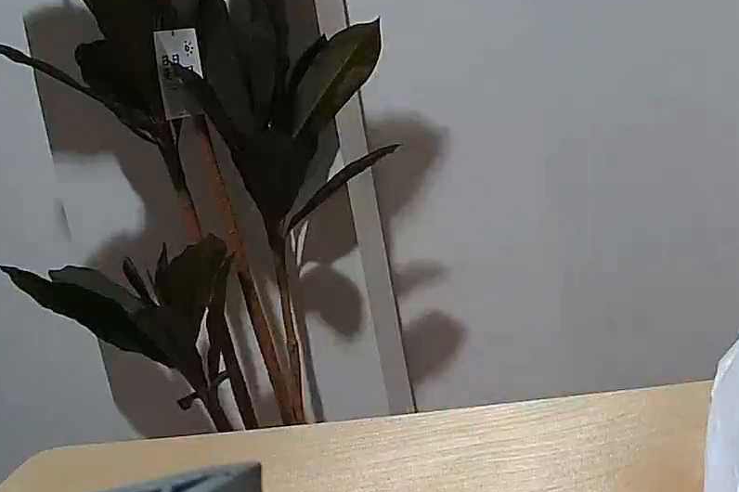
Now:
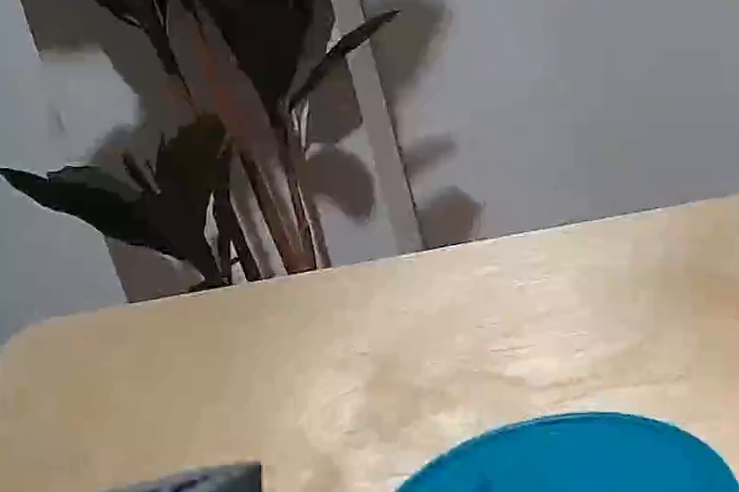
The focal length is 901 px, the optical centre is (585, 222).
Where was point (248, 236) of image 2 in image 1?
[237, 349]
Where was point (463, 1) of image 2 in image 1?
[461, 136]
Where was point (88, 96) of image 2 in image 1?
[96, 199]
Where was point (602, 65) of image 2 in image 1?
[592, 204]
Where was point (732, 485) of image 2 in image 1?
out of view
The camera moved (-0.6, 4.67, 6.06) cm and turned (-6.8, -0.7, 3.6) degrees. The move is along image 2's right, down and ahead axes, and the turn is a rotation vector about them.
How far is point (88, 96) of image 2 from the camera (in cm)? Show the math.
Same point in image 1: (96, 199)
Lens distortion: too large to triangulate
Estimated depth: about 142.1 cm
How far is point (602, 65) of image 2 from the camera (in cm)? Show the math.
Same point in image 1: (592, 204)
Lens distortion: small
With the camera's turn undone = (592, 204) rotated by (6.8, 0.7, -3.6) degrees = (599, 96)
Shift in y = 96 - 65 = 31 px
Pixels from centre = 96 - 222 = -126 px
Depth = (focal length * move down - pixels from centre * move ahead) / shift = (901 * 4.67 - (-126) * 6.06) / 31 = (4207.67 - (-763.56)) / 31 = 4971.23 / 31 = 160.4 cm
